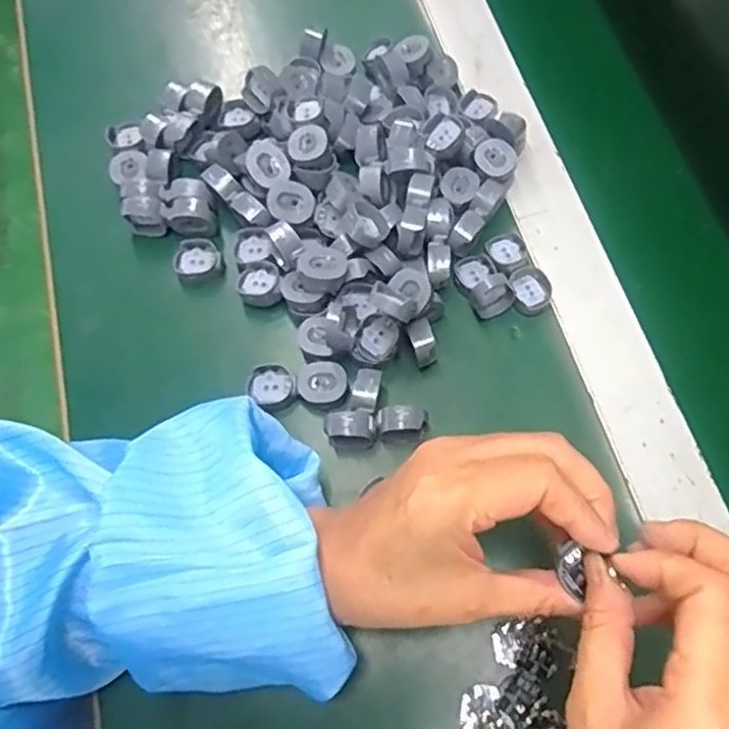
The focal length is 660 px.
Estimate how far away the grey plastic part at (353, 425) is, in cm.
37.7
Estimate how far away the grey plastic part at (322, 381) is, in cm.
38.8
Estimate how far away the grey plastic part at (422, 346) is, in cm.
40.0
